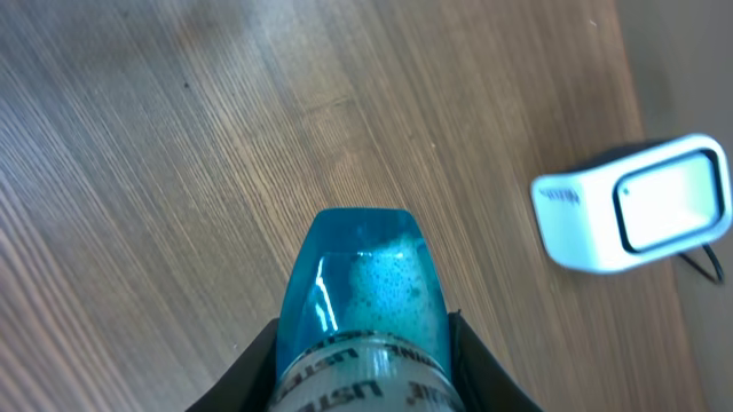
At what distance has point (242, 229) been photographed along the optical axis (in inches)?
10.39

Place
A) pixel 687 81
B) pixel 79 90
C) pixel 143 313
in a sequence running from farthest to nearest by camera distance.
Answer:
pixel 687 81 → pixel 143 313 → pixel 79 90

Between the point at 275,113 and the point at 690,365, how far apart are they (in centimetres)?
55.3

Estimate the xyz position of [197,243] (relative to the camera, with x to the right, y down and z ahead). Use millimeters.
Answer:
(-117, 25, 255)

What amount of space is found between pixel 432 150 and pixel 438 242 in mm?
77

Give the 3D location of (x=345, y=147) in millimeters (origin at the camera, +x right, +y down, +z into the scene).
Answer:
(-17, -46, 283)

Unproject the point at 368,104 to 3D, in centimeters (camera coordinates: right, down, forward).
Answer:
(0.1, -7.9, 28.6)

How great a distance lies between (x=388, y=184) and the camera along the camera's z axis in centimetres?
29.7

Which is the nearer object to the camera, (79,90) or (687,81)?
(79,90)

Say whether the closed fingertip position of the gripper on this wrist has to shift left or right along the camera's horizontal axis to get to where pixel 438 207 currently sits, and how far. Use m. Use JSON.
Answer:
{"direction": "right", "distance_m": 0.060}

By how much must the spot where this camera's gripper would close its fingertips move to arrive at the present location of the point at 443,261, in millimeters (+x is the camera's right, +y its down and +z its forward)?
(66, 13, 224)

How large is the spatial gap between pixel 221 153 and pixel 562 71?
0.308m

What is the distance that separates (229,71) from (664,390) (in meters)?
0.571

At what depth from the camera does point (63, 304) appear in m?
0.233

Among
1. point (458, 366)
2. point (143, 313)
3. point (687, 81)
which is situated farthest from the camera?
point (687, 81)

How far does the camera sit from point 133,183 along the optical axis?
0.239 meters

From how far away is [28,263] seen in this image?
22.5cm

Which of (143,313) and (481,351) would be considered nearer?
(481,351)

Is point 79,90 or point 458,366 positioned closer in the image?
point 458,366

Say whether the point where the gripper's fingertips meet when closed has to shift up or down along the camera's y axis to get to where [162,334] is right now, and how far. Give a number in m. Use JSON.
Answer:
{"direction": "down", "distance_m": 0.054}

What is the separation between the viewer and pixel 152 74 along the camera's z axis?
237mm

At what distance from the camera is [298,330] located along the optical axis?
0.261 ft

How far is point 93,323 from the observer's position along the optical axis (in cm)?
23.9

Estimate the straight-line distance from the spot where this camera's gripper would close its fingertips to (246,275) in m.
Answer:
0.193

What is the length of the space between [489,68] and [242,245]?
249 millimetres

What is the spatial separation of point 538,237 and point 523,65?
0.518 ft

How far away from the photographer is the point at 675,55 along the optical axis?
33.6cm
